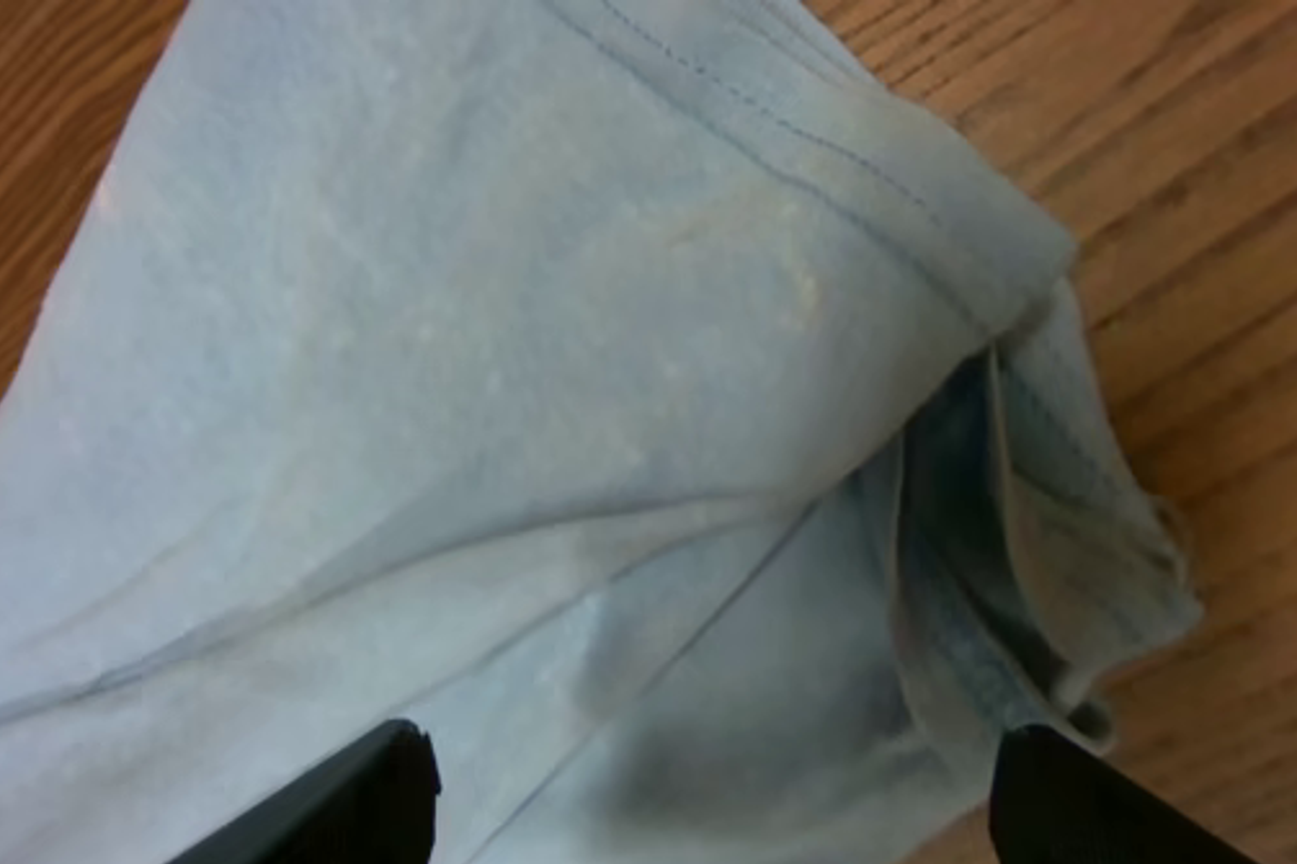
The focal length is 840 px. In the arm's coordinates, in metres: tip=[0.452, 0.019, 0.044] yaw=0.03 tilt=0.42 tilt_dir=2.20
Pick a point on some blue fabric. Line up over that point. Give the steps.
Blue fabric: pixel (550, 429)
Spot straight below the gripper: (784, 640)
Gap right in the picture ≈ -0.043 m
Gap up in the picture ≈ 0.035 m
Picture right, in the arm's axes = (cos(yaw), sin(yaw)) = (cos(0.03), sin(0.03)) = (1.000, 0.030)
Picture up, in the arm's axes = (-sin(yaw), cos(yaw)) = (-0.030, 1.000)
Move = gap right × picture right + gap up × picture up = -0.043 × (1.000, 0.030) + 0.035 × (-0.030, 1.000) = (-0.044, 0.034) m
Goal = tip + move = (0.452, 0.019) + (-0.044, 0.034) = (0.408, 0.053) m
Length of the move = √((-0.044)² + 0.034²) = 0.056 m
Lined up before the move (within 0.02 m)? 0.056 ≥ 0.02, so no
